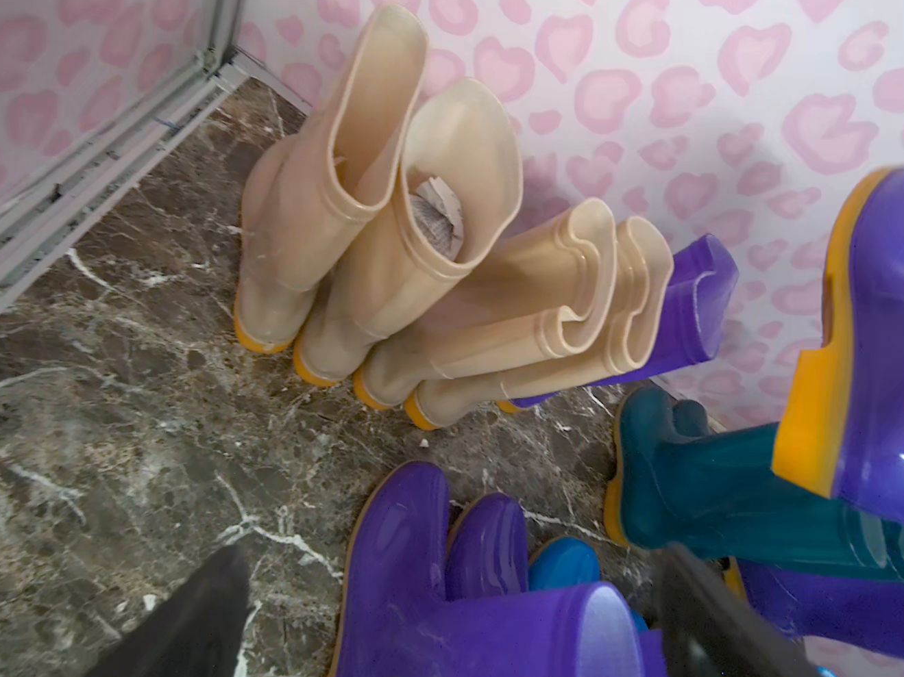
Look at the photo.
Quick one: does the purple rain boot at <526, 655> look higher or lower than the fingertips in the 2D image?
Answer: The purple rain boot at <526, 655> is lower in the 2D image.
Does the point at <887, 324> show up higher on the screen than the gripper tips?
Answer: Yes.
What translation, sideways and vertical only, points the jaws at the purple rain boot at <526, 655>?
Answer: Move 4 cm right and 15 cm down to align with the purple rain boot at <526, 655>.
